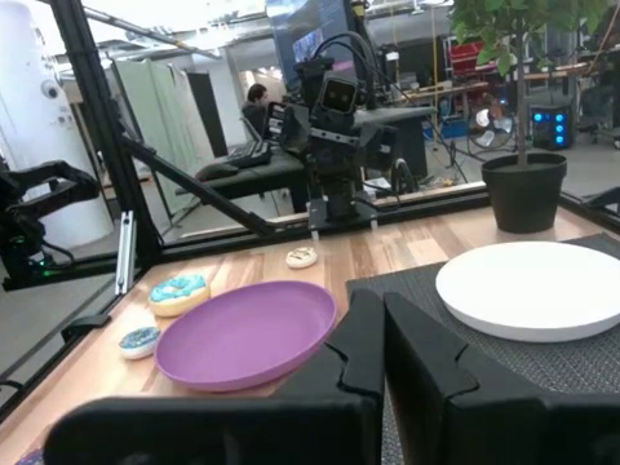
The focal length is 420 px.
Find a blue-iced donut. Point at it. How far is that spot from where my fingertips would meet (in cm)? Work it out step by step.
Where the fingertips would meet: at (384, 307), depth ≈ 10.9 cm
Blue-iced donut: at (182, 291), depth ≈ 55.5 cm
Ahead = object depth - fingertip depth = 55.5 - 10.9 = 44.6 cm
Right of the fingertips ≈ -22.4 cm
Down from the fingertips ≈ 5.5 cm
Total distance = √(ahead² + right² + down²) = √(44.6² + (-22.4)² + 5.5²) = 50.2 cm
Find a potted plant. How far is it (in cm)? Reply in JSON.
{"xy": [525, 175], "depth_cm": 57.4}
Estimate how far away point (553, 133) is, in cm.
374.9
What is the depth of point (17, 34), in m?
2.64
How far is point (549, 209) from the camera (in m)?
0.61
